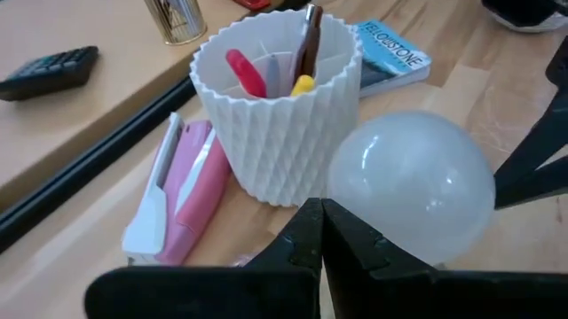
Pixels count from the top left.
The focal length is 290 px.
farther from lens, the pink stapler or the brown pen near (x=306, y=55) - the pink stapler
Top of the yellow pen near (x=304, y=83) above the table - 12.5 cm
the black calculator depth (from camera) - 41.0 cm
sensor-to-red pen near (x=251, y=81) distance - 18.5 cm
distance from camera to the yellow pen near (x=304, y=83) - 16.0 cm
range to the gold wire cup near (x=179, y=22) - 46.6 cm
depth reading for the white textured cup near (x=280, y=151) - 19.0 cm
